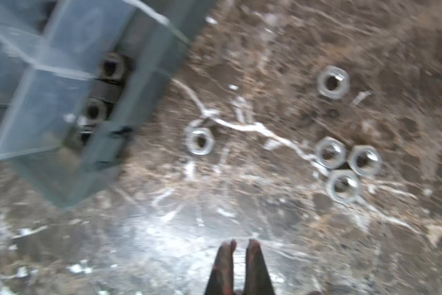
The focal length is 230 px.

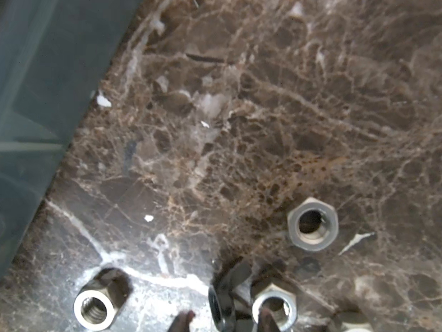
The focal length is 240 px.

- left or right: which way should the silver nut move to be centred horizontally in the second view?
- left
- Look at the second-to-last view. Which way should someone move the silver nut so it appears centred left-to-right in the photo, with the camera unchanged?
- left
